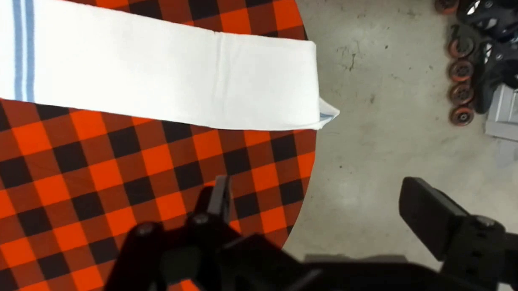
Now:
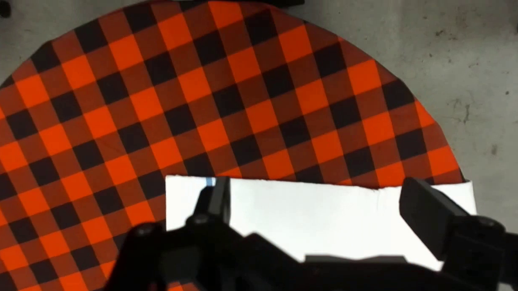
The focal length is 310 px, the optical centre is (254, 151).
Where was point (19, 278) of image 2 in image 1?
out of view
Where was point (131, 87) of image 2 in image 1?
out of view
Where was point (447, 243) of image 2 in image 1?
on the gripper
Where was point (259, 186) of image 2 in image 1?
[84, 16]
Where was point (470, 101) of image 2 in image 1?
[355, 51]
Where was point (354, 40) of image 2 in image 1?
out of view
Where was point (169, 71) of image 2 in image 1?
out of view
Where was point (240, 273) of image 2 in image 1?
on the gripper
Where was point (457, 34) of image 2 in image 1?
out of view
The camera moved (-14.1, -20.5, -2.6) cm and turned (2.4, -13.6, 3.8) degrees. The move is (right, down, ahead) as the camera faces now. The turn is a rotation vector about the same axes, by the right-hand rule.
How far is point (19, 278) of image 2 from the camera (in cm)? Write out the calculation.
In image 1: out of view, so can't triangulate
Estimated depth ≈ 54.8 cm
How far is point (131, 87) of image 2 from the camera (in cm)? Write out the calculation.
In image 1: out of view, so can't triangulate
Estimated depth ≈ 47.2 cm
